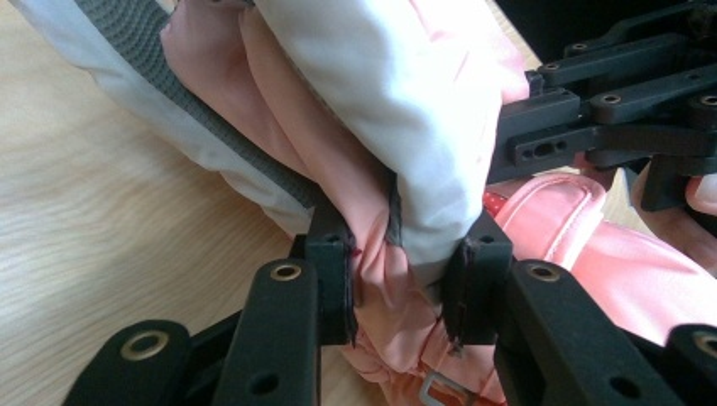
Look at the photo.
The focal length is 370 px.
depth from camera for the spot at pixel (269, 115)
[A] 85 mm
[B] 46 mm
A
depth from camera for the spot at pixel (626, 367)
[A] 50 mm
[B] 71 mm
A
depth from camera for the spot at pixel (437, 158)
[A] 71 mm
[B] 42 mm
A
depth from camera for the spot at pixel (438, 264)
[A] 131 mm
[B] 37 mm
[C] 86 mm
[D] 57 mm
C
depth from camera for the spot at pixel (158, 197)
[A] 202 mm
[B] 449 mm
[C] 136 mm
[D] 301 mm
C
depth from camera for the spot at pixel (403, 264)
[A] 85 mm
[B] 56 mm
A
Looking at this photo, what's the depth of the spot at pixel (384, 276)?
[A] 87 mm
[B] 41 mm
A
